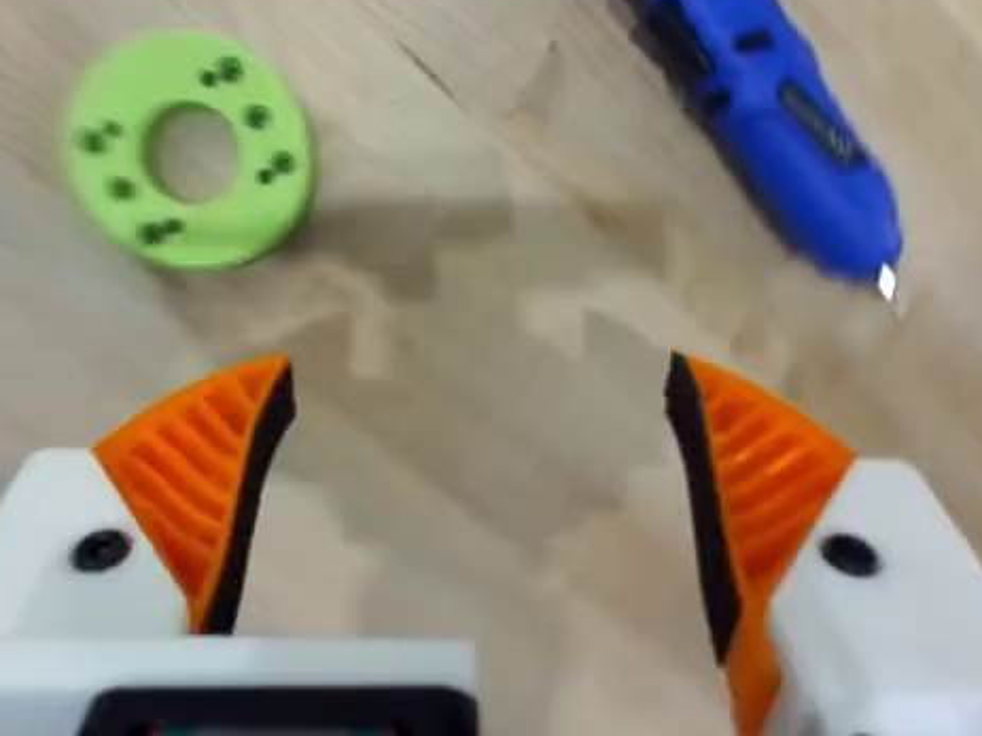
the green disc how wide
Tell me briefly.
In reality, the green disc is 8.9 cm wide.
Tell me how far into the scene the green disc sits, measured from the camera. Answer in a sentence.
The camera's distance to the green disc comes out to 30.9 cm.
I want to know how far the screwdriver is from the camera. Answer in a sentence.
Along the camera's viewing axis, the screwdriver is 30.4 cm out.
